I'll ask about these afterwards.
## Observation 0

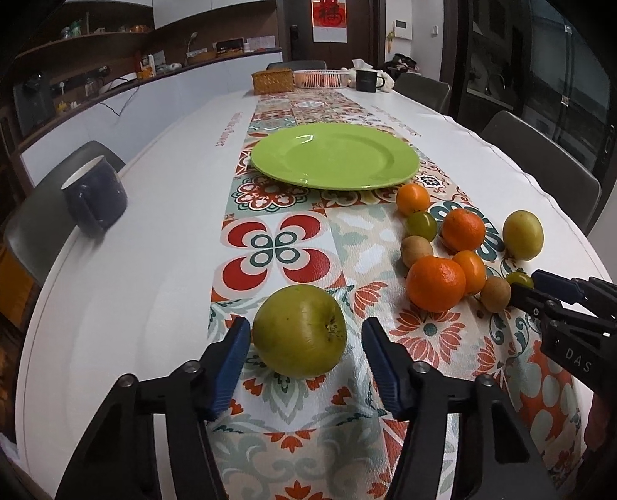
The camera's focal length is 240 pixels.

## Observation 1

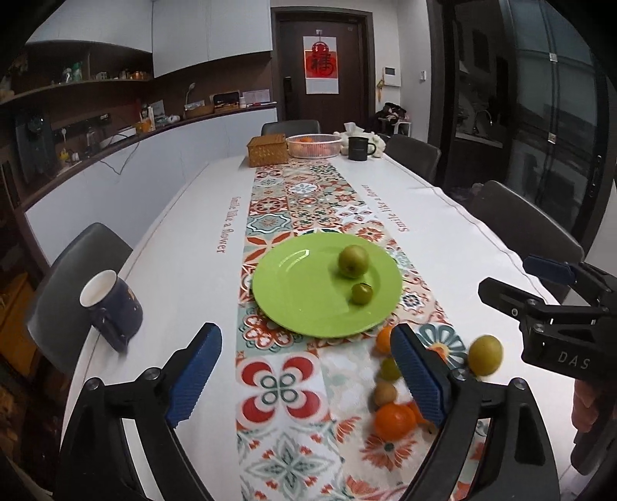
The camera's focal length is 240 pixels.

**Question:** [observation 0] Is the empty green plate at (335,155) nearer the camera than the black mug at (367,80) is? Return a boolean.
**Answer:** true

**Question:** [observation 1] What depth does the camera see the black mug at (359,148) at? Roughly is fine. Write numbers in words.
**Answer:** eight hundred eighty-one millimetres

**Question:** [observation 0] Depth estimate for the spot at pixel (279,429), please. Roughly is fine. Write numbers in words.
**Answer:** one hundred seven millimetres

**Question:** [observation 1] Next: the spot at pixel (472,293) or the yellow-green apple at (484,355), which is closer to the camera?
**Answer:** the yellow-green apple at (484,355)

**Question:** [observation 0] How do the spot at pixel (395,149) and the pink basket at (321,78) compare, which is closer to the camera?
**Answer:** the spot at pixel (395,149)

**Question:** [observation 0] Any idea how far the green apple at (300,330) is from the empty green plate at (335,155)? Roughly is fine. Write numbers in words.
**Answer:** two hundred sixty-six millimetres

